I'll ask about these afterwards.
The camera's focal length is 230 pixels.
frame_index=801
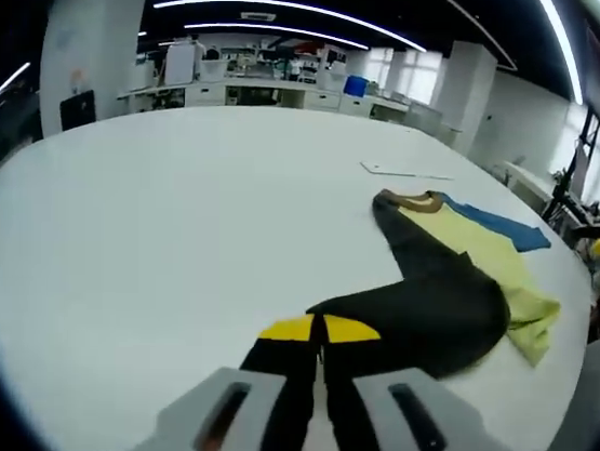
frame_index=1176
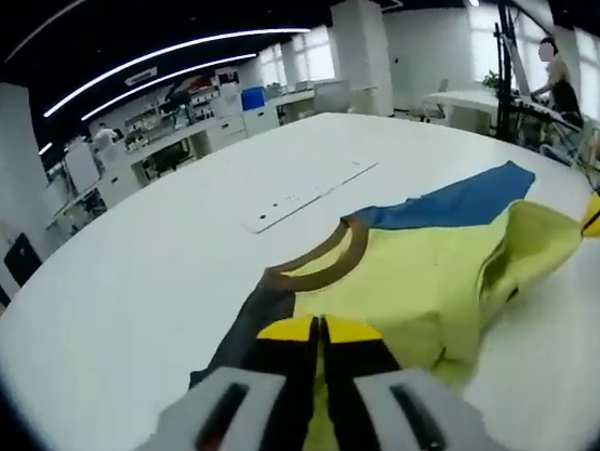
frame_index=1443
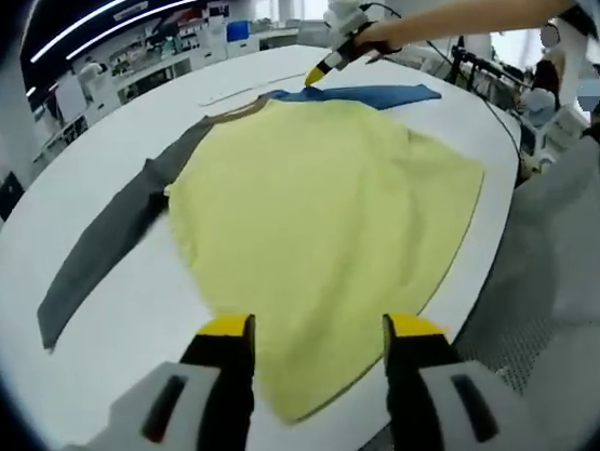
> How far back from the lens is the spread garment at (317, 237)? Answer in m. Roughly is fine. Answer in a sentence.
The estimated depth of the spread garment at (317, 237) from the camera is 0.20 metres.
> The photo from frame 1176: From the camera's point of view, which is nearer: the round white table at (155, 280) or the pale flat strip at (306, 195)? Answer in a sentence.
Of the round white table at (155, 280) and the pale flat strip at (306, 195), the lower depth value goes to the round white table.
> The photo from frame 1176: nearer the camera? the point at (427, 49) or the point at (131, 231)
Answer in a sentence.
Depth-wise, of the point at (427, 49) and the point at (131, 231), the nearer is the point at (131, 231).
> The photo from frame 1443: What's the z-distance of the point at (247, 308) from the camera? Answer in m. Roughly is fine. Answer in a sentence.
The z-distance from the camera to the point at (247, 308) is 0.16 metres.
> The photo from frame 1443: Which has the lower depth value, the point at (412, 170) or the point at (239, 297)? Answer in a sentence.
Depth-wise, of the point at (412, 170) and the point at (239, 297), the nearer is the point at (239, 297).
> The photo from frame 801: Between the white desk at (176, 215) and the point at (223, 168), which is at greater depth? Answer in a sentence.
Checking the white desk at (176, 215) against the point at (223, 168), the farther from the camera turns out to be the point at (223, 168).
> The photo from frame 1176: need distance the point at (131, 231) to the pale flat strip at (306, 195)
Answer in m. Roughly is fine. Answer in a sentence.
The straight-line distance between the point at (131, 231) and the pale flat strip at (306, 195) is 0.42 metres.
